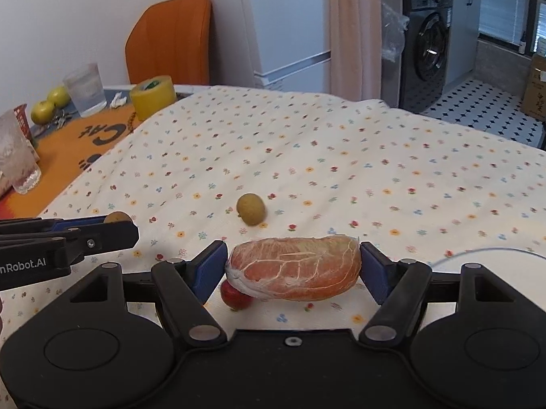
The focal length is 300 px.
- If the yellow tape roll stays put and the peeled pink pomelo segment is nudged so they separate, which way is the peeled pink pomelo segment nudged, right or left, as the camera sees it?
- right
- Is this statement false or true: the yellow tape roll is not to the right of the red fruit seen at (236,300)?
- true
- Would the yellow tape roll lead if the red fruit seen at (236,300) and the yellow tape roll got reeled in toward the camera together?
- no
